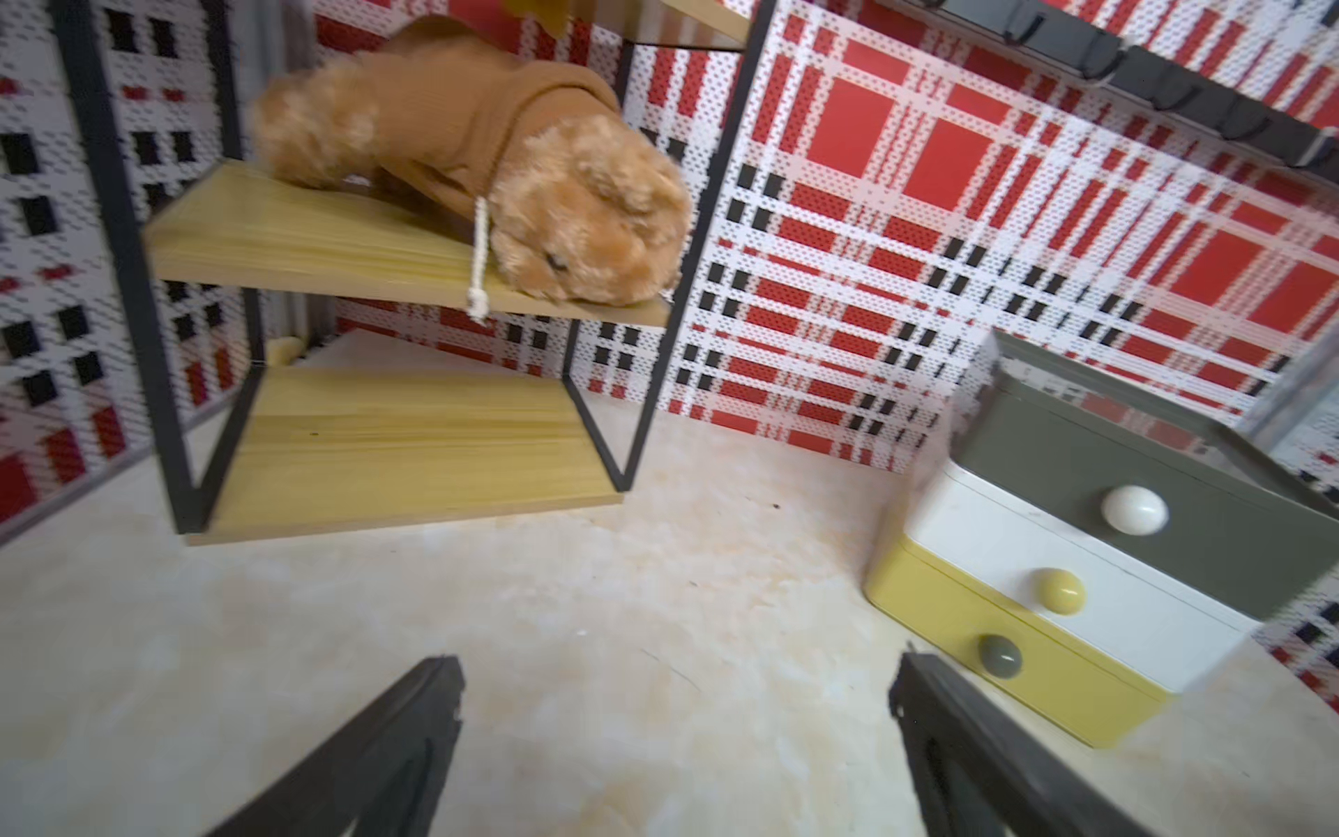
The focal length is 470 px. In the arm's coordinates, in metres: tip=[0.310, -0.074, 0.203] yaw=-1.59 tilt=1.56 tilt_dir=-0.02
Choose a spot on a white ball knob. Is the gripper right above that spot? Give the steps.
White ball knob: at (1132, 507)
Spot straight below the gripper: below the picture
Offset right in the picture ≈ 0.297 m
Offset up in the picture ≈ 0.171 m
Picture right, in the arm's axes = (cos(yaw), sin(yaw)) = (cos(-1.59), sin(-1.59)) = (-0.019, -1.000)
Picture up, in the arm's axes = (-sin(yaw), cos(yaw)) = (1.000, -0.019)
Move = offset right × picture right + offset up × picture up = 0.297 × (-0.019, -1.000) + 0.171 × (1.000, -0.019) = (0.165, -0.300) m
Goal = tip + move = (0.310, -0.074) + (0.165, -0.300) = (0.475, -0.374) m
Length of the move = √(0.165² + (-0.300)²) = 0.342 m
Lined up (within 0.02 m)? 0.342 ≥ 0.02, so no
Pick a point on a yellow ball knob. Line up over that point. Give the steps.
Yellow ball knob: at (1062, 594)
Spot straight below the gripper: below the picture
Offset right in the picture ≈ 0.298 m
Offset up in the picture ≈ 0.170 m
Picture right, in the arm's axes = (cos(yaw), sin(yaw)) = (cos(-1.59), sin(-1.59)) = (-0.019, -1.000)
Picture up, in the arm's axes = (-sin(yaw), cos(yaw)) = (1.000, -0.019)
Move = offset right × picture right + offset up × picture up = 0.298 × (-0.019, -1.000) + 0.170 × (1.000, -0.019) = (0.164, -0.301) m
Goal = tip + move = (0.310, -0.074) + (0.164, -0.301) = (0.474, -0.375) m
Length of the move = √(0.164² + (-0.301)²) = 0.343 m
Lined up before the move (within 0.02 m)? 0.343 ≥ 0.02, so no
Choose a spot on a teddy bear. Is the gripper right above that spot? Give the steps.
Teddy bear: at (490, 134)
Spot straight below the gripper: below the picture
Offset right in the picture ≈ -0.126 m
Offset up in the picture ≈ 0.237 m
Picture right, in the arm's axes = (cos(yaw), sin(yaw)) = (cos(-1.59), sin(-1.59)) = (-0.019, -1.000)
Picture up, in the arm's axes = (-sin(yaw), cos(yaw)) = (1.000, -0.019)
Move = offset right × picture right + offset up × picture up = -0.126 × (-0.019, -1.000) + 0.237 × (1.000, -0.019) = (0.239, 0.121) m
Goal = tip + move = (0.310, -0.074) + (0.239, 0.121) = (0.549, 0.047) m
Length of the move = √(0.239² + 0.121²) = 0.268 m
Lined up (within 0.02 m)? 0.268 ≥ 0.02, so no
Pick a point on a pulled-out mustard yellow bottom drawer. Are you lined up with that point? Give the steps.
Pulled-out mustard yellow bottom drawer: at (1095, 699)
Spot straight below the gripper: below the picture
Offset right in the picture ≈ 0.368 m
Offset up in the picture ≈ 0.156 m
Picture right, in the arm's axes = (cos(yaw), sin(yaw)) = (cos(-1.59), sin(-1.59)) = (-0.019, -1.000)
Picture up, in the arm's axes = (-sin(yaw), cos(yaw)) = (1.000, -0.019)
Move = offset right × picture right + offset up × picture up = 0.368 × (-0.019, -1.000) + 0.156 × (1.000, -0.019) = (0.149, -0.371) m
Goal = tip + move = (0.310, -0.074) + (0.149, -0.371) = (0.459, -0.445) m
Length of the move = √(0.149² + (-0.371)²) = 0.400 m
Lined up (within 0.02 m)? 0.400 ≥ 0.02, so no
